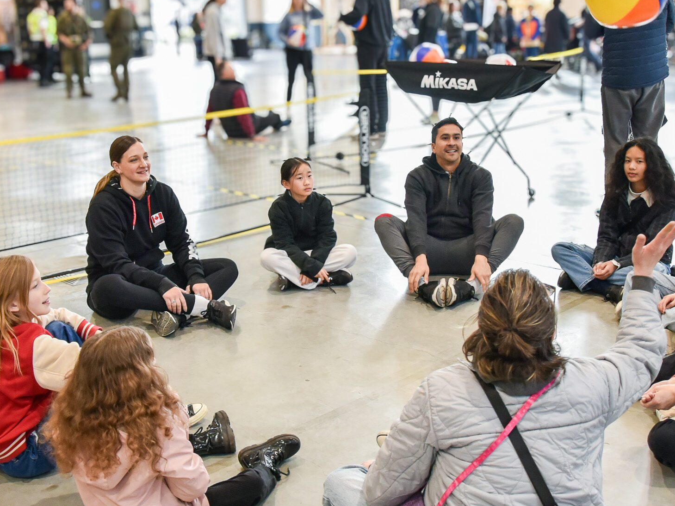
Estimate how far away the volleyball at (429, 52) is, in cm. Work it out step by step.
Opposite edges: (410, 55), (445, 57)
Physical span ≈ 38.2 cm
Span in the image = sqrt((445 - 410)^2 + (57 - 55)^2) = 35 px
Focal length ≈ 770 px
Depth = focal length * physical span / span in the image = 770 * 38.2 / 35 = 840.4 cm
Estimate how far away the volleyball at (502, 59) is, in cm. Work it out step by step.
Opposite edges: (485, 60), (516, 62)
Physical span ≈ 27.4 cm
Span in the image = sqrt((516 - 485)^2 + (62 - 60)^2) = 31 px
Depth = focal length * physical span / span in the image = 770 * 27.4 / 31 = 680.6 cm
